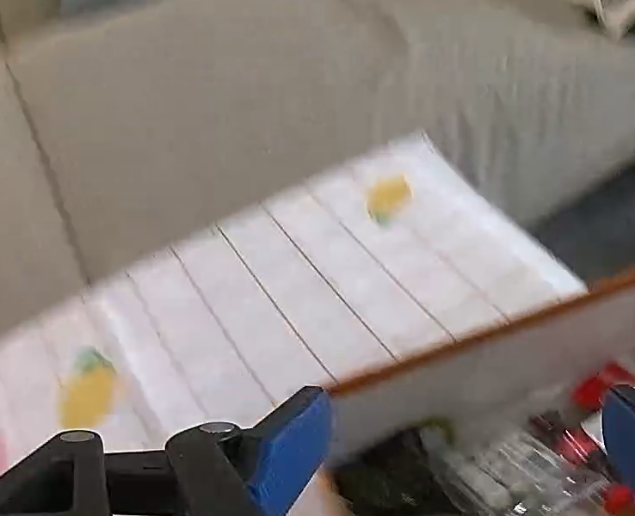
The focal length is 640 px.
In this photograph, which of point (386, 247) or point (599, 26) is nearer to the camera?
point (386, 247)

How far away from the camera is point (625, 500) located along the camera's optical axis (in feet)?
1.133

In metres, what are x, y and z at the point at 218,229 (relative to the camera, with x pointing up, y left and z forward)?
(0.027, 0.095, 0.609)

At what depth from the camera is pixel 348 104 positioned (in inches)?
28.20

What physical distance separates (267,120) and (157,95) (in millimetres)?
163

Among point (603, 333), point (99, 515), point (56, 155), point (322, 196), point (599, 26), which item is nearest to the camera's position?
point (99, 515)

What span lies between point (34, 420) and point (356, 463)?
10.53 inches

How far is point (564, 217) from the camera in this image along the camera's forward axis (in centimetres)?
110.7

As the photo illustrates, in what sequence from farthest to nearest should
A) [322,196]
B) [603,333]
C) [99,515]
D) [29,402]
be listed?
[322,196]
[29,402]
[603,333]
[99,515]

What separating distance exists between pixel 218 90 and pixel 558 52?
1.519 ft

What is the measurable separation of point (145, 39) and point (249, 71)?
0.204 m

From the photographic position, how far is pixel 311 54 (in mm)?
787

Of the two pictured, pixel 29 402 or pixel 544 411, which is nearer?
pixel 544 411

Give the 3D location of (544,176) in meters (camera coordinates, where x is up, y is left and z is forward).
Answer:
(0.115, -0.316, 0.859)

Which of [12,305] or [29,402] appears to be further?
[12,305]

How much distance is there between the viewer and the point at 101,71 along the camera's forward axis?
2.707ft

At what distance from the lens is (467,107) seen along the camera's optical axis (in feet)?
2.487

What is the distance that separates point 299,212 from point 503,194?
349 mm

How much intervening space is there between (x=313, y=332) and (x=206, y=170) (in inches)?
9.56

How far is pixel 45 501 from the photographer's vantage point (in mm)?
86

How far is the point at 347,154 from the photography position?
0.678 metres

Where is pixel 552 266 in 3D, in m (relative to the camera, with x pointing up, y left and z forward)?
(-0.008, -0.209, 0.548)

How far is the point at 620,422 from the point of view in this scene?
0.118 m
